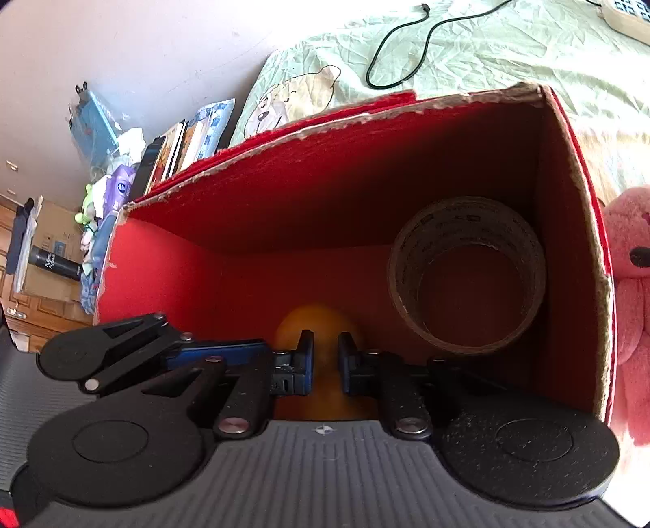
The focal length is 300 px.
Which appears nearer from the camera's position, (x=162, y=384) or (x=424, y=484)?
(x=424, y=484)

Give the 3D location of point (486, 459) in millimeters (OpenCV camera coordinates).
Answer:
(31, 38, 43)

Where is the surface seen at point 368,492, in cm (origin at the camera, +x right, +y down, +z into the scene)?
(0.7, 3.8, 3.9)

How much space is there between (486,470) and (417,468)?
0.01 metres

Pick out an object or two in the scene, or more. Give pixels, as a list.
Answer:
- orange wooden gourd (320, 325)
- red box (325, 195)

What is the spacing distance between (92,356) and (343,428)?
123 mm

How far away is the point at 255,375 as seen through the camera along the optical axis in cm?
7.7

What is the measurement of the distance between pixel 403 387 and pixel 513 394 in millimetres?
30

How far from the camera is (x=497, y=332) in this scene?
12.5 cm

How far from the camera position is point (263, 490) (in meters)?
0.04

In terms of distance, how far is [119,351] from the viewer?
0.12 m

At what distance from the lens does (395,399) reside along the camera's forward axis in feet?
0.21

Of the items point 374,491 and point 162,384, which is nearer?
point 374,491

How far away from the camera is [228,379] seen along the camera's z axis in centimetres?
7.6

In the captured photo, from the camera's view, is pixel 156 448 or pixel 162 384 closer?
pixel 156 448

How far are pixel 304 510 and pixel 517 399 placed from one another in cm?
5.5

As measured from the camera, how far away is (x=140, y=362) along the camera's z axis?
121mm

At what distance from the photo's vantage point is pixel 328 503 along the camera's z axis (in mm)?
38
